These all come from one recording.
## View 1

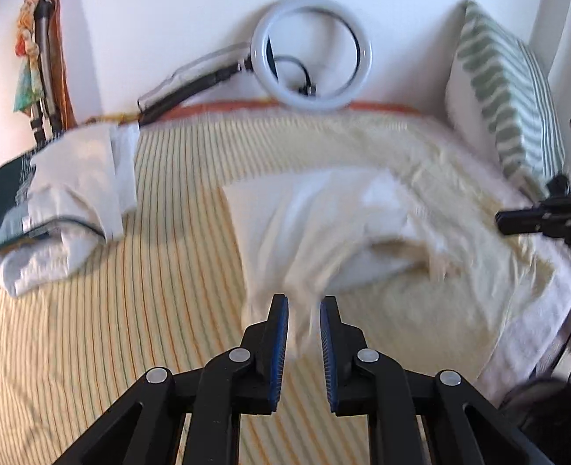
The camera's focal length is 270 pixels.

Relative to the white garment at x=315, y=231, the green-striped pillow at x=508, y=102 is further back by 7in.
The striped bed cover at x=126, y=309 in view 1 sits 8in from the camera.
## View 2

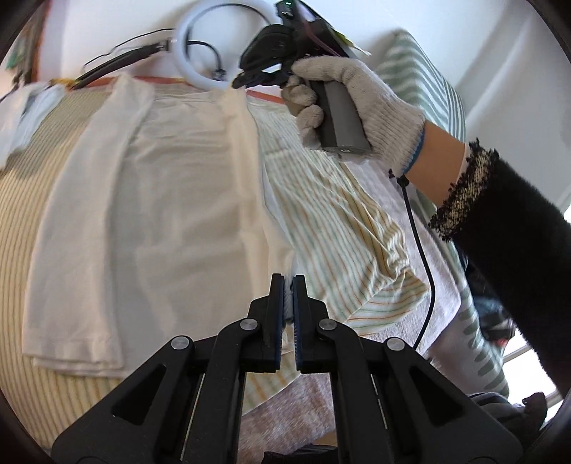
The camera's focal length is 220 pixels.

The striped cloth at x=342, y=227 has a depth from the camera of 10in.
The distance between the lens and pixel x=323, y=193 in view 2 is 11in.
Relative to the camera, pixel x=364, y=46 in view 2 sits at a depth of 18in.
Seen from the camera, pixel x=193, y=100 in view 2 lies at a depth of 12in.
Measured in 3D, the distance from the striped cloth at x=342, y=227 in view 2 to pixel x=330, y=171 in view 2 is 5in.
